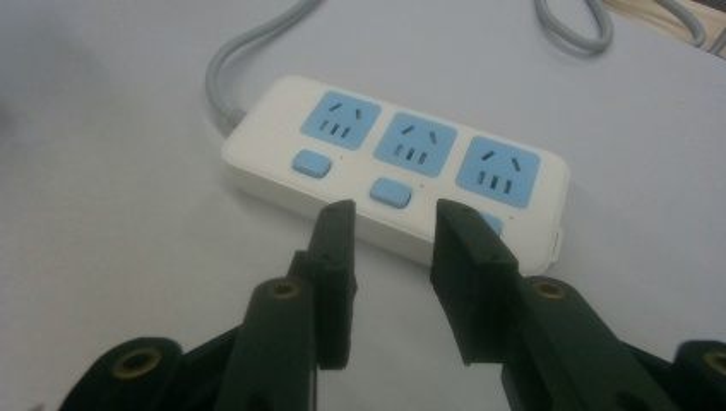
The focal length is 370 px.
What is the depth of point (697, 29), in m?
0.286
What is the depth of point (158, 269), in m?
0.191
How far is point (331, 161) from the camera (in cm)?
18.5
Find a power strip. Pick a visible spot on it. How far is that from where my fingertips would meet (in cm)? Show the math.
Where the fingertips would meet: pixel (391, 227), depth: about 11.2 cm
Power strip: pixel (326, 146), depth: about 19.0 cm
Ahead = object depth - fingertip depth = 19.0 - 11.2 = 7.8 cm
Right of the fingertips: about -2.7 cm
Down from the fingertips: about -3.7 cm
Straight-line distance = sqrt(ahead^2 + right^2 + down^2) = sqrt(7.8^2 + (-2.7)^2 + (-3.7)^2) = 9.0 cm
